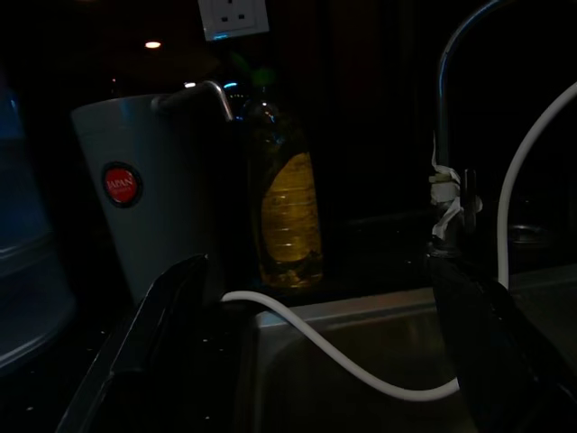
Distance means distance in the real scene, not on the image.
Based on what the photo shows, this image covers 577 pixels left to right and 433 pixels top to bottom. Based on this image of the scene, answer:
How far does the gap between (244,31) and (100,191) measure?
0.814 feet

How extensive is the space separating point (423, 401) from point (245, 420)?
0.204 meters

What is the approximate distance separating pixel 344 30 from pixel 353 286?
30.9cm

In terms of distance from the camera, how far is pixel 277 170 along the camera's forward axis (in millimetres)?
426

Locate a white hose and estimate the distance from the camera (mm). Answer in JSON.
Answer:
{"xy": [343, 357], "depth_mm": 377}

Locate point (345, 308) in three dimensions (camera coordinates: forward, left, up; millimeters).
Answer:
(415, -63, -113)

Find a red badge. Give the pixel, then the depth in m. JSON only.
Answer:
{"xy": [121, 184], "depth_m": 0.358}

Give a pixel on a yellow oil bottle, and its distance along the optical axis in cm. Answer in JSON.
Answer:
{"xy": [288, 217], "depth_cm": 43.9}

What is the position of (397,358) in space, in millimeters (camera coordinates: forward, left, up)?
(404, -118, -166)

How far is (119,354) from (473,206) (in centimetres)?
40.4

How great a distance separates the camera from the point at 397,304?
1.358 feet

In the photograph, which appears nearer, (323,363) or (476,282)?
(476,282)

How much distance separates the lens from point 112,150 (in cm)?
35.2

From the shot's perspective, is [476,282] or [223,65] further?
[223,65]

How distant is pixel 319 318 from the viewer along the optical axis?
0.409 m

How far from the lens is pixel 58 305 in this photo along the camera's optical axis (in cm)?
42.3

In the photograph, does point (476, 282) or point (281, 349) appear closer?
point (476, 282)

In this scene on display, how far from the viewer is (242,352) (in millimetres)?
340

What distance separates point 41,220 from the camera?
425 mm

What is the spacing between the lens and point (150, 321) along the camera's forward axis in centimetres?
7.3

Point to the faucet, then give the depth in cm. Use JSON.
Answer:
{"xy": [443, 128], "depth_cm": 42.3}
